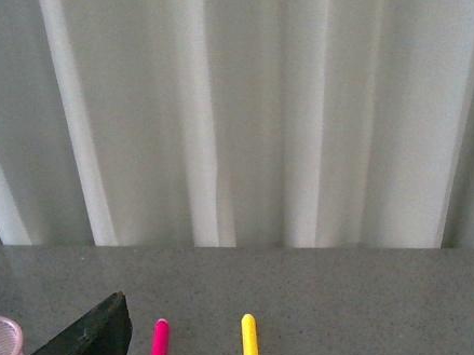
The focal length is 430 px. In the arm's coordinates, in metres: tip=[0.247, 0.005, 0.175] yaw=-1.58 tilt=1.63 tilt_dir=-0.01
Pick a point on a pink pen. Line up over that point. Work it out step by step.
Pink pen: pixel (161, 332)
Where the gripper would land: below the image
Error right in the image ≈ -0.132 m
Error up in the image ≈ 0.285 m
Image right, in the arm's axes = (cos(yaw), sin(yaw)) = (cos(-1.58), sin(-1.58)) = (-0.009, -1.000)
Image up, in the arm's axes = (-sin(yaw), cos(yaw)) = (1.000, -0.009)
Move = error right × image right + error up × image up = -0.132 × (-0.009, -1.000) + 0.285 × (1.000, -0.009) = (0.286, 0.129) m
Goal = tip + move = (0.247, 0.005) + (0.286, 0.129) = (0.533, 0.134) m
Length of the move = √(0.286² + 0.129²) = 0.314 m
Lined up already (within 0.02 m)? 0.314 ≥ 0.02, so no
